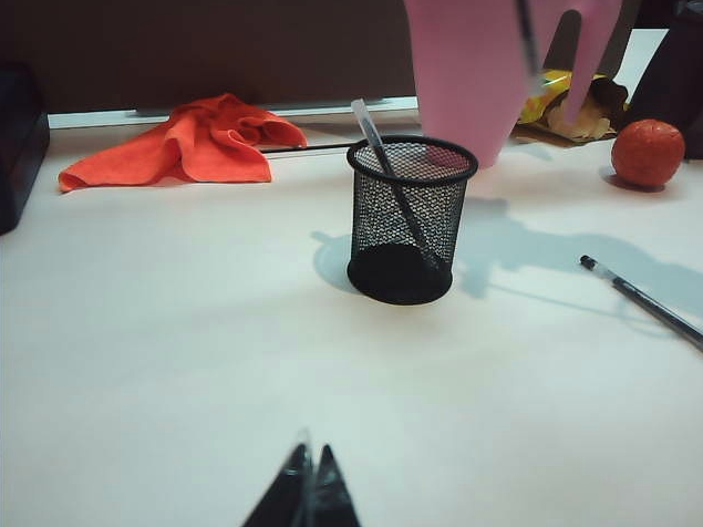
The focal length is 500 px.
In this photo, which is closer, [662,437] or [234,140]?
[662,437]

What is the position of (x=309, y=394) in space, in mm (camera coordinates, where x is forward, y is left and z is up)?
(285, 24, -74)

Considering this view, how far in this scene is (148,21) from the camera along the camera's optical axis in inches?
23.18

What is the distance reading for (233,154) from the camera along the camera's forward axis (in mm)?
559

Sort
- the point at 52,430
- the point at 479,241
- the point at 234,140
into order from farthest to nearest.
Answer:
the point at 234,140, the point at 479,241, the point at 52,430

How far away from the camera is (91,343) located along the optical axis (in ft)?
1.029

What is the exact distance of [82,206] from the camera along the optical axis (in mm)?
464

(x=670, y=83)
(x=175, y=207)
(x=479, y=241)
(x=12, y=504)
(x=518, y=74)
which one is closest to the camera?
(x=12, y=504)

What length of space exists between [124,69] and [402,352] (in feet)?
1.677

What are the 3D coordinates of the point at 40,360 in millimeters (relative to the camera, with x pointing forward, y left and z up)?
(300, 183, -57)

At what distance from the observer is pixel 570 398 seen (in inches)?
11.46

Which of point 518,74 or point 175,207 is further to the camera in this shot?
point 518,74

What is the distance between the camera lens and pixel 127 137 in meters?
0.615

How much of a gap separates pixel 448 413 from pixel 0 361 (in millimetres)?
261

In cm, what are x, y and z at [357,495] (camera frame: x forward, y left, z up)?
(23.5, -0.3, -10.8)

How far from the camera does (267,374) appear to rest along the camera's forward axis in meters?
0.297

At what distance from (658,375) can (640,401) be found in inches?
1.17

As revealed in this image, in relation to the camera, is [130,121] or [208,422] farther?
[130,121]

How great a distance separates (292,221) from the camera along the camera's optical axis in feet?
1.499

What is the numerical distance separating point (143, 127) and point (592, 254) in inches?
21.46

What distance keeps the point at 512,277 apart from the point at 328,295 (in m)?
0.148

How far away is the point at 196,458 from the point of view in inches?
9.78

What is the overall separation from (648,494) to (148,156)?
505 millimetres
